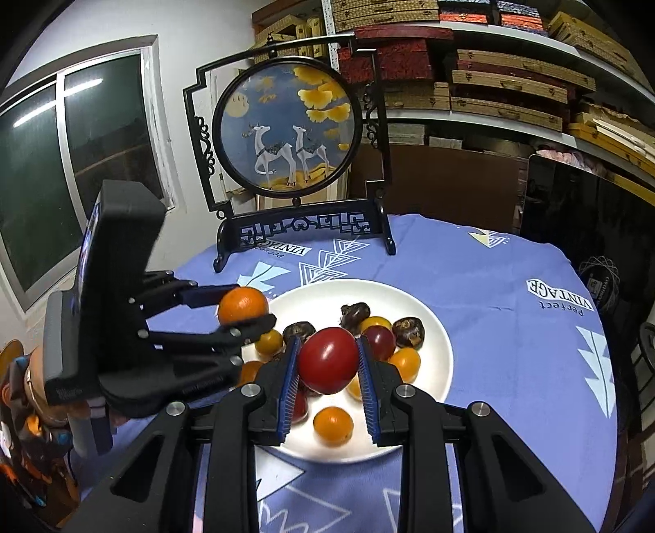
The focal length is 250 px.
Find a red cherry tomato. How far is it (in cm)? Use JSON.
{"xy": [328, 359], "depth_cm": 10.3}
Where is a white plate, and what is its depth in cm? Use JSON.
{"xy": [317, 304], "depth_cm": 36.5}
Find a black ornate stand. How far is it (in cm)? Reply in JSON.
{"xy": [360, 215], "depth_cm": 53.6}
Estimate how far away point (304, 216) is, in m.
0.533
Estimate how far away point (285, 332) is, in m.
0.305
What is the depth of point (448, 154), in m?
0.925
